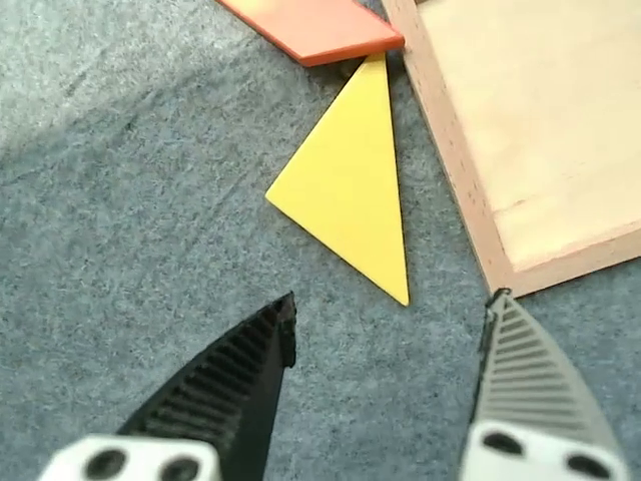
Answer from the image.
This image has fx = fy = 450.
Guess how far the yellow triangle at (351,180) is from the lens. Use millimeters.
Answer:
164 mm.
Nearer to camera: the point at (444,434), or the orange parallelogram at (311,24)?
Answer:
The orange parallelogram at (311,24).
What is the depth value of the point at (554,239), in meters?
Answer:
0.165 m.
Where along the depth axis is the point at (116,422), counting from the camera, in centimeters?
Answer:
20.7 cm.
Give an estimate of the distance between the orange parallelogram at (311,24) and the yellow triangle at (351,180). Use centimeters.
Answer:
5.3 cm.
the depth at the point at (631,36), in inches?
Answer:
5.8 in.
